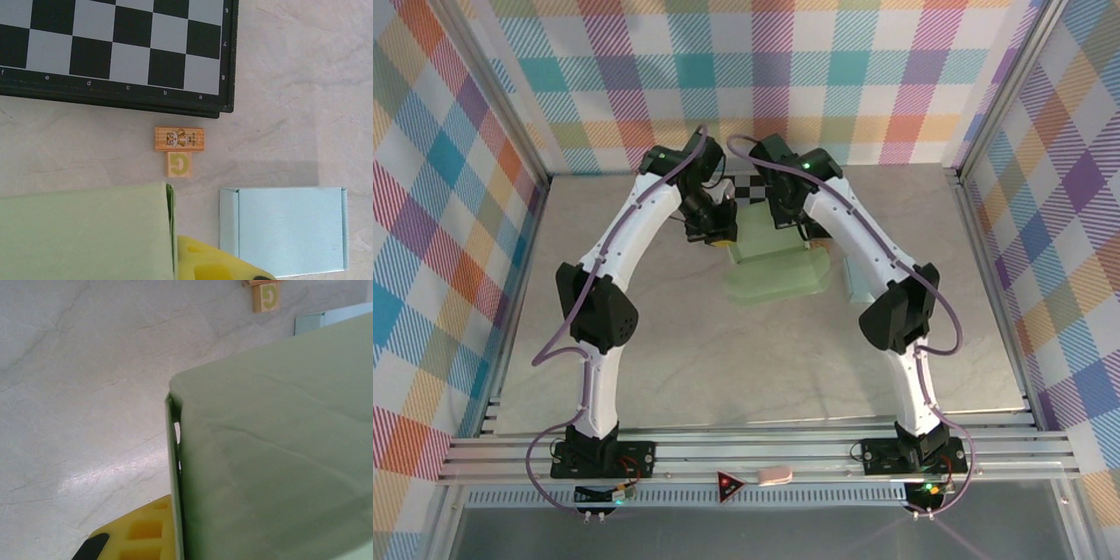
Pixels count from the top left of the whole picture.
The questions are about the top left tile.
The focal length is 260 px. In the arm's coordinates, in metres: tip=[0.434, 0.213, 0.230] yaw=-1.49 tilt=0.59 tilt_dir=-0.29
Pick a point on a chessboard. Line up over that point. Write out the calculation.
Chessboard: at (87, 48)
Where the gripper would land: (123, 200)
Offset right in the picture: about -0.039 m
Offset up in the picture: about 0.158 m
Picture right, in the arm's axes = (cos(yaw), sin(yaw)) = (cos(-1.49), sin(-1.49)) = (0.081, -0.997)
Picture up, in the arm's axes = (-sin(yaw), cos(yaw)) = (0.997, 0.081)
Move = offset right * picture right + offset up * picture up = -0.039 * (0.081, -0.997) + 0.158 * (0.997, 0.081) = (0.154, 0.052) m
New position = tip + move = (0.434, 0.213) + (0.154, 0.052) = (0.588, 0.265) m
Distance to move = sqrt(0.154^2 + 0.052^2) = 0.163 m
Lined up to begin with (within 0.02 m)? 0.163 >= 0.02, so no
